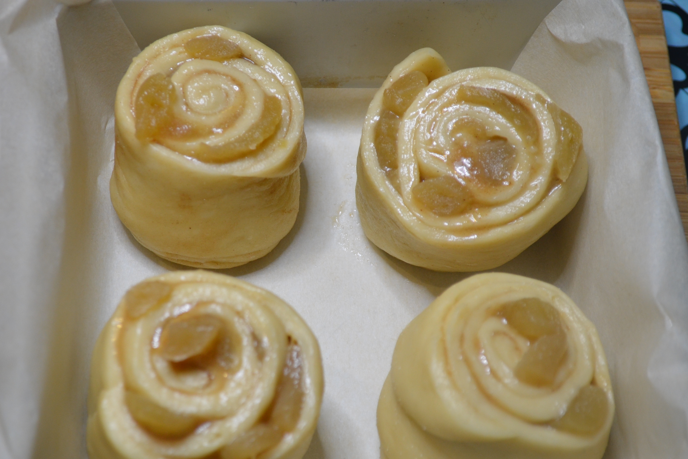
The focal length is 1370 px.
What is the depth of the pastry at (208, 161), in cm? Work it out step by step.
Endpoints: (208, 26), (208, 268)
Real size ≈ 9.2 cm
Size in the image = 268 - 26 = 242 px
Depth = focal length × real size / size in the image = 1370 × 9.2 / 242 = 52.1 cm
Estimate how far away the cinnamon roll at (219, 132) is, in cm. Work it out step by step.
Endpoints: (207, 25), (207, 267)
Real size ≈ 9.2 cm
Size in the image = 267 - 25 = 242 px
Depth = focal length × real size / size in the image = 1370 × 9.2 / 242 = 52.1 cm
